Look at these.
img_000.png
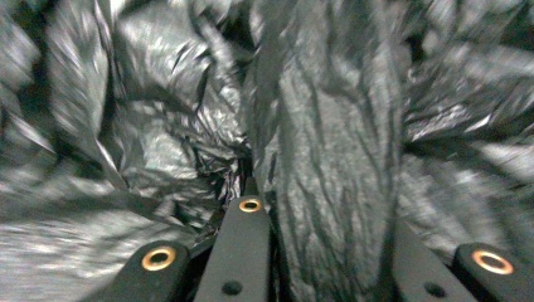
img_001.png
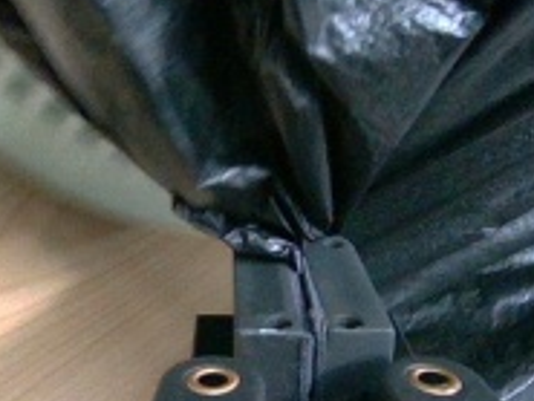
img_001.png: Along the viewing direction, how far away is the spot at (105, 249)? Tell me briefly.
6.8 inches or so.
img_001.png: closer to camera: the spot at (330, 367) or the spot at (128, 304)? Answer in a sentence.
The spot at (330, 367) is nearer the lens.
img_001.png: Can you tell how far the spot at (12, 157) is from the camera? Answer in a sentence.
I'd say 6.6 inches.
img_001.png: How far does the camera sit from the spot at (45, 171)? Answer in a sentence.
I'd estimate 6.6 inches.
